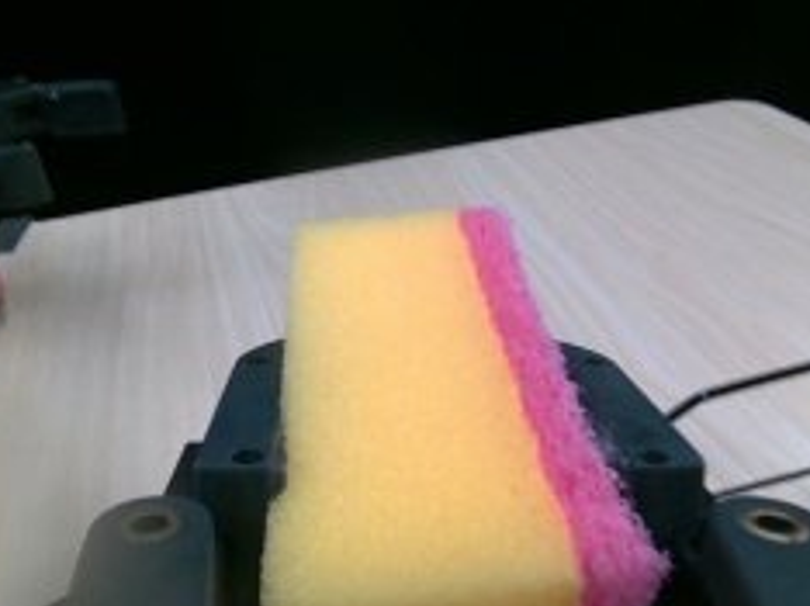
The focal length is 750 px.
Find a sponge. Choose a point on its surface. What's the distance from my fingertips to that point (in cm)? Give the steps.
Where the fingertips would meet: pixel (414, 413), depth ≈ 11.2 cm
Sponge: pixel (465, 569), depth ≈ 5.4 cm
Ahead = object depth − fingertip depth = 5.4 − 11.2 = -5.8 cm
Right of the fingertips ≈ -0.1 cm
Down from the fingertips ≈ 0.7 cm
Straight-line distance = √(ahead² + right² + down²) = √((-5.8)² + (-0.1)² + 0.7²) = 5.8 cm
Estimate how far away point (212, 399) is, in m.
0.318
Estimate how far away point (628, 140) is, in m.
0.489
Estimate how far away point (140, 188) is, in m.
0.767
